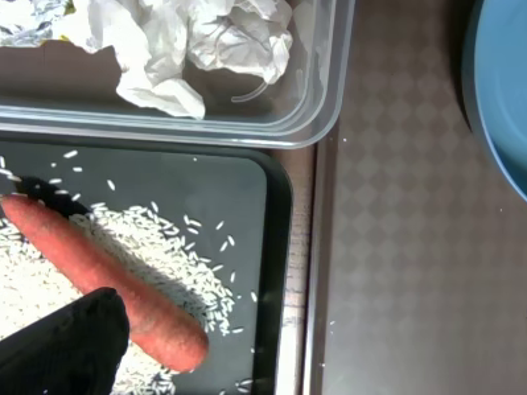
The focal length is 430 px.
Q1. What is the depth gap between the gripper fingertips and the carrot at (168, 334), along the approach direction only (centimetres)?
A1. 9 centimetres

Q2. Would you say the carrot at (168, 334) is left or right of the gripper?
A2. left

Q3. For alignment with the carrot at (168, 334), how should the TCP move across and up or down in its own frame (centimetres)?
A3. left by 8 centimetres / down by 11 centimetres

